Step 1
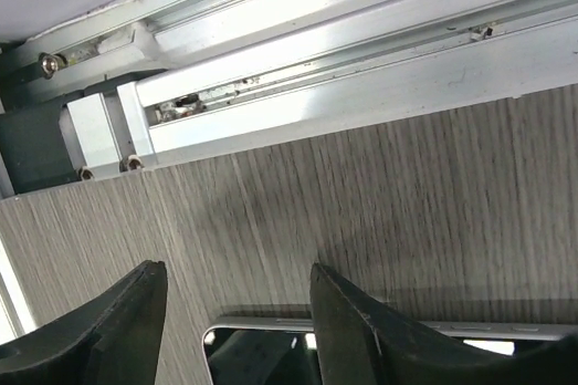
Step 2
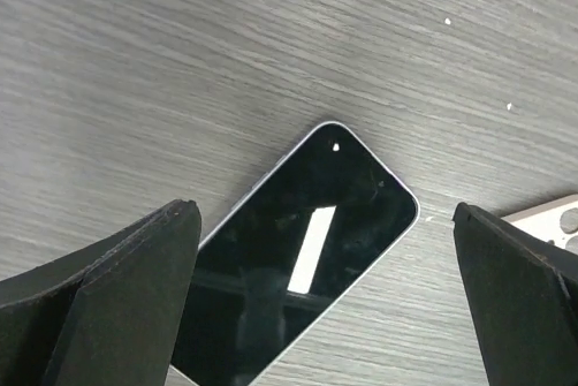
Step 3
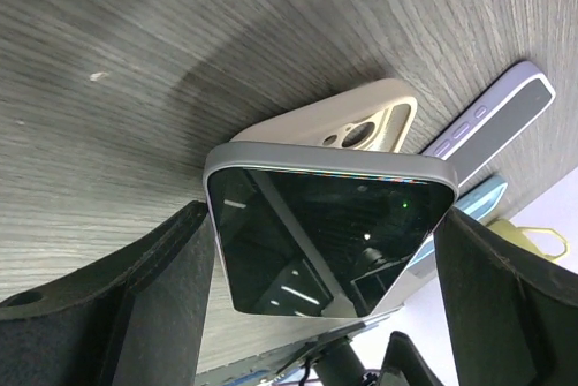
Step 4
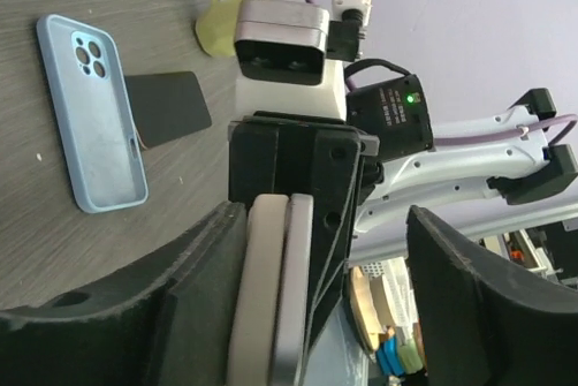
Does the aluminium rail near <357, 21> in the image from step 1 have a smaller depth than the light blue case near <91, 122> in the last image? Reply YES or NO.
YES
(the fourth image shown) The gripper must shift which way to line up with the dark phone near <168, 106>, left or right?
left
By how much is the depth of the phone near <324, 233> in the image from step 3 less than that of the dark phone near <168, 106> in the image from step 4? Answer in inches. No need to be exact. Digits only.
14
